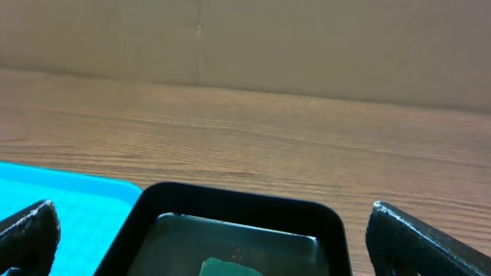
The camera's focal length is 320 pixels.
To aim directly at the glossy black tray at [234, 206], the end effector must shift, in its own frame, down.
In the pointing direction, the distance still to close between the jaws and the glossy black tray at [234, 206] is 0.176 m.
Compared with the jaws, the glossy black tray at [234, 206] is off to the right.
